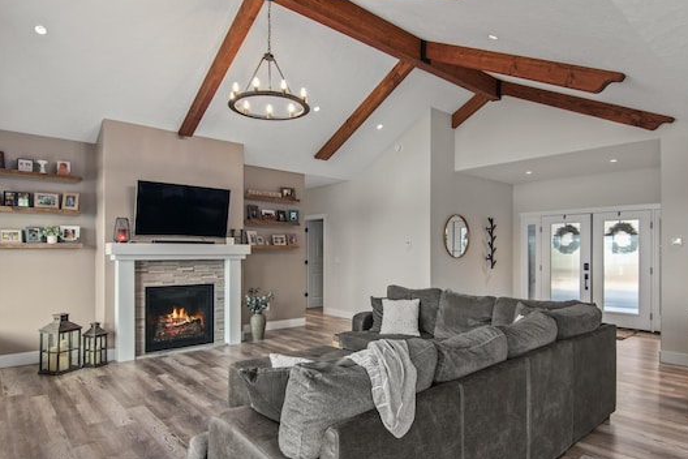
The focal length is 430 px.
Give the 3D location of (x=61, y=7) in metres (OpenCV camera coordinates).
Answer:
(-2.60, -2.05, 4.10)

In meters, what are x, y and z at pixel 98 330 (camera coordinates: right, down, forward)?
(-2.92, 1.21, 5.16)

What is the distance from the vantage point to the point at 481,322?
13.5 feet

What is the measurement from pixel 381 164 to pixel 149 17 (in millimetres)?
4487

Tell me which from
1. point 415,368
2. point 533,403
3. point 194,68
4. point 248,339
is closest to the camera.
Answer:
point 415,368

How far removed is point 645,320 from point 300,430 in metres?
7.60

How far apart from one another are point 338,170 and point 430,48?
10.4 feet

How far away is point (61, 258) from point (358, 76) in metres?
4.54

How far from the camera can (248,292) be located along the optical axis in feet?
22.7

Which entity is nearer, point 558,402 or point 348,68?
point 558,402

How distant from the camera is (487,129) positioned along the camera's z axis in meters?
7.09

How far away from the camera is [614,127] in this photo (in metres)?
5.72

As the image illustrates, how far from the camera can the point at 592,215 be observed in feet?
25.1

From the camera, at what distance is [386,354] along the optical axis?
1.84 metres

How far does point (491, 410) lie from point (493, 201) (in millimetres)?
6586

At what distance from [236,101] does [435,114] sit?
4.09 m

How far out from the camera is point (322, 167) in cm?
777

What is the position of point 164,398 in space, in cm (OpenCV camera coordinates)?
(-167, 158, 403)

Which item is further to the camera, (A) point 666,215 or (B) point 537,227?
(B) point 537,227

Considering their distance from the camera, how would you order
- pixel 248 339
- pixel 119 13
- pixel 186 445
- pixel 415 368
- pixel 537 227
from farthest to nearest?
pixel 537 227 > pixel 248 339 > pixel 119 13 > pixel 186 445 > pixel 415 368

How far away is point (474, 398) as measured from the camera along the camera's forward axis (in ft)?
6.89

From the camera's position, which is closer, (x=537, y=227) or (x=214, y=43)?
(x=214, y=43)

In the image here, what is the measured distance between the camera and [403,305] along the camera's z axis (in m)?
4.64
